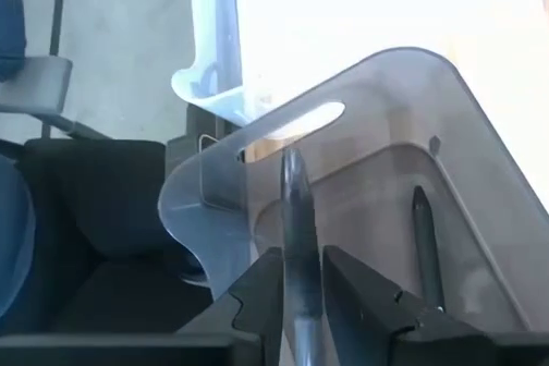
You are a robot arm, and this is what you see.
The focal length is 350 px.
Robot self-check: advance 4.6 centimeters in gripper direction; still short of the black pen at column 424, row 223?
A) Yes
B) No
A
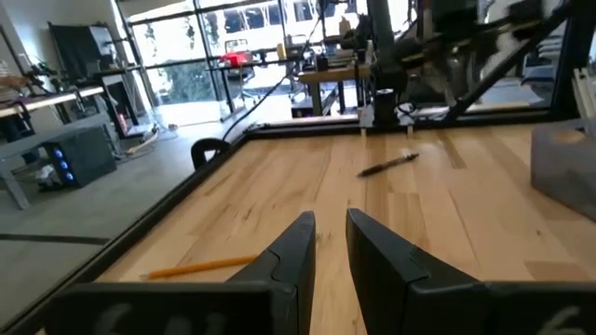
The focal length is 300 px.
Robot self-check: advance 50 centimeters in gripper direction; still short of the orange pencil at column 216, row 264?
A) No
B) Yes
A
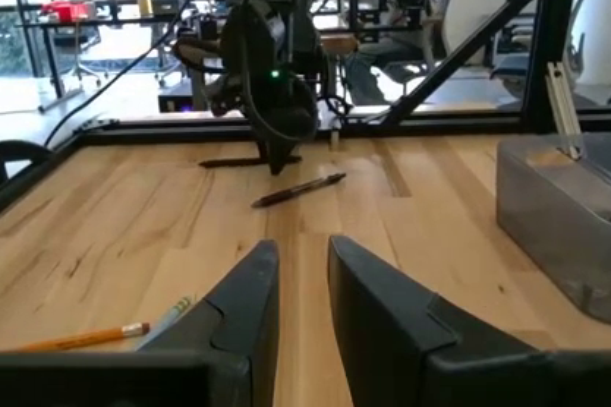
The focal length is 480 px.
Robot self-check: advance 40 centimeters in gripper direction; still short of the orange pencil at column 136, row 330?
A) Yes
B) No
B
